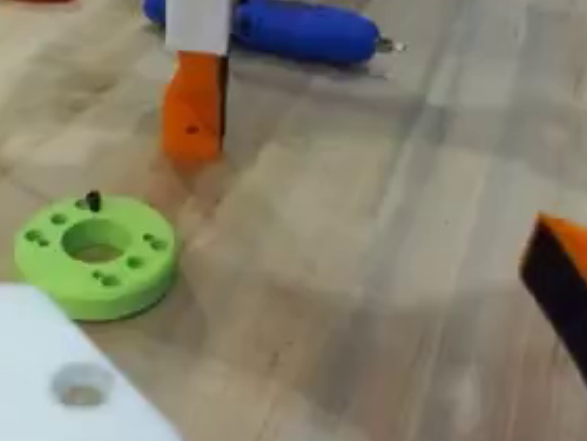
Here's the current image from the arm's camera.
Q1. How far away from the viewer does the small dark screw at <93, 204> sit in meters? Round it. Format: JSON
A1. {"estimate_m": 0.42}

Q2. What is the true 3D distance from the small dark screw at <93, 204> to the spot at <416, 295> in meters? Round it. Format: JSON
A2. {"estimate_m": 0.19}

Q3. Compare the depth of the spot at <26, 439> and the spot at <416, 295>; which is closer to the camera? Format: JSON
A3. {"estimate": "spot at <26, 439>"}

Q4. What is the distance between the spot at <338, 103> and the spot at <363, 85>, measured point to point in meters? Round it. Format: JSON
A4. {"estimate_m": 0.04}

